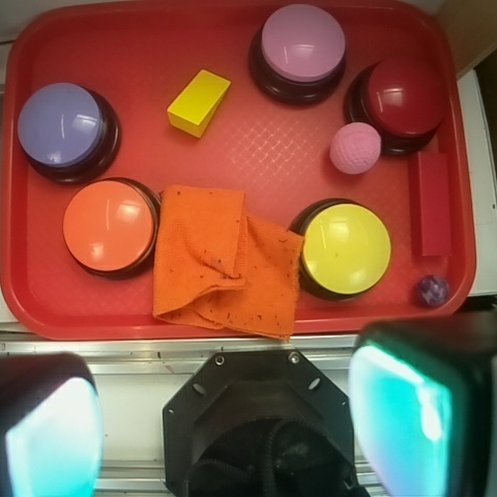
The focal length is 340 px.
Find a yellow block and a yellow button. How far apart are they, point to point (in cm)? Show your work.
Yellow block: at (198, 101), depth: about 28.5 cm
Yellow button: at (345, 246), depth: about 26.8 cm
Gap in the image plane: about 16.9 cm
Depth gap = 28.5 - 26.8 = 1.7 cm
Total distance = sqrt(gap in the image plane^2 + depth gap^2) = sqrt(16.9^2 + 1.7^2) = 17.0 cm
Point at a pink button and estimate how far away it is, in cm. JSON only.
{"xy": [300, 47], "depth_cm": 27.2}
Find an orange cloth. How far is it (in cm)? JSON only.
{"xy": [218, 264], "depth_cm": 26.2}
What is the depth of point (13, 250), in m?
0.282
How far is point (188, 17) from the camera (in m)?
0.302
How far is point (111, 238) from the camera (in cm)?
26.7
